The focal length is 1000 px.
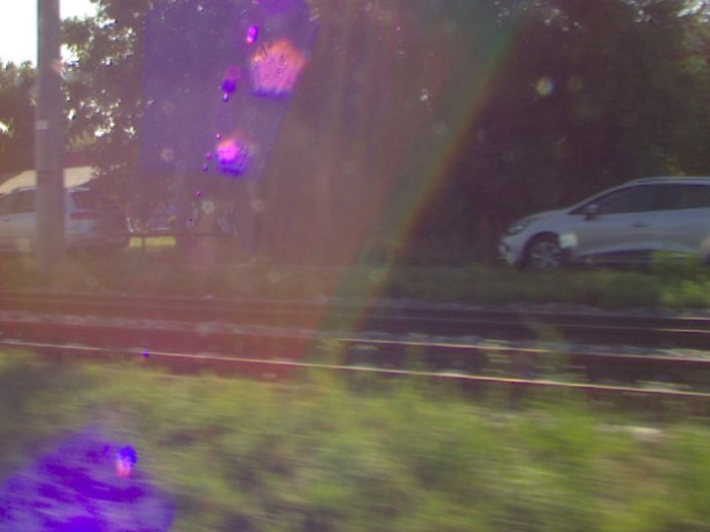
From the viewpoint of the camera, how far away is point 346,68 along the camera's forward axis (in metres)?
20.0

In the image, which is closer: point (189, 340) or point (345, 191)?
point (189, 340)

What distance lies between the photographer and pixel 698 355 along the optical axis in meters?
7.76

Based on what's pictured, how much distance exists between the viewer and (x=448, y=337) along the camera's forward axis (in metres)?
8.80

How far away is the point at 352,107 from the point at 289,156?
1609 millimetres

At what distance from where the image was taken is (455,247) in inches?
782

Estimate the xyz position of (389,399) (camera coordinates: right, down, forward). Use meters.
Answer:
(0.15, 0.60, 4.75)

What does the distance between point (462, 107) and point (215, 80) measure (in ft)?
17.7

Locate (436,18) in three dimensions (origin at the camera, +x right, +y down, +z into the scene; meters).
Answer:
(1.48, -4.50, 19.36)

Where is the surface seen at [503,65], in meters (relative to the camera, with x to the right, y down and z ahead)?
(2.71, -3.63, 19.46)

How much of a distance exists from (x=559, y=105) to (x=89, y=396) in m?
18.0

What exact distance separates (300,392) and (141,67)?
21570 mm

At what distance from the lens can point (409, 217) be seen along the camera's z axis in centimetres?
2025

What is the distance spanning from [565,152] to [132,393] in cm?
1776

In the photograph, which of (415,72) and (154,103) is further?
(154,103)

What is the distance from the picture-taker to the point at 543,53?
1919cm

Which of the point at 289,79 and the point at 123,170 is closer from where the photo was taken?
the point at 289,79

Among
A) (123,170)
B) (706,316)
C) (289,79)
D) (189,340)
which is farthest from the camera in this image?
(123,170)

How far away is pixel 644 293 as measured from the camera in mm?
10761

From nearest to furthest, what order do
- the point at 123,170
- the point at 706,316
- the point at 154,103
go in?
1. the point at 706,316
2. the point at 154,103
3. the point at 123,170

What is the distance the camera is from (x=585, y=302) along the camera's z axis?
35.7ft

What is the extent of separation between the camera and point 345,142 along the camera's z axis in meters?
19.8

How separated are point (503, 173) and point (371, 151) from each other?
264 cm
